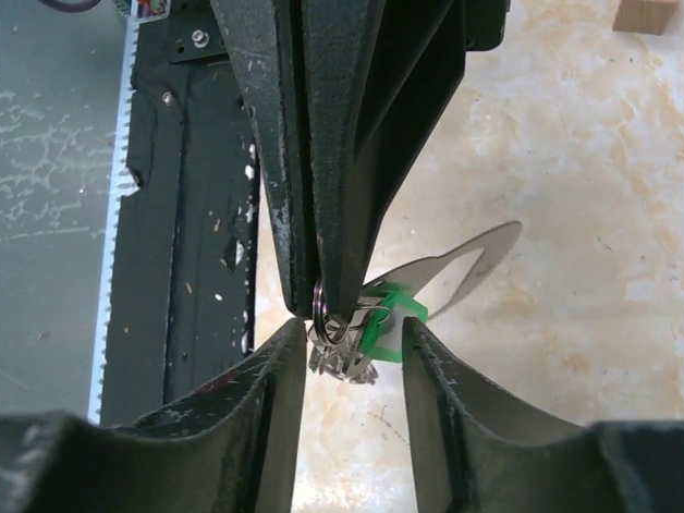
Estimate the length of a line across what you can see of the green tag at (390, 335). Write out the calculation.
Actual span ≈ 2.3 cm
Edge pixels: (382, 361), (406, 293)
Span in pixels = sqrt((406 - 382)^2 + (361 - 293)^2) = 72 px
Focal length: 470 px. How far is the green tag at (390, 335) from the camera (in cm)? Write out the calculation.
Distance from the camera = focal length * actual span / span in pixels = 470 * 2.3 / 72 = 15.0 cm
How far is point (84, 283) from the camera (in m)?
0.369
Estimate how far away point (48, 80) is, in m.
0.419
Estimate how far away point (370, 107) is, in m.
0.098
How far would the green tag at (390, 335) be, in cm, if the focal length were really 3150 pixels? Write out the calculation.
Distance from the camera = focal length * actual span / span in pixels = 3150 * 2.3 / 72 = 100.6 cm
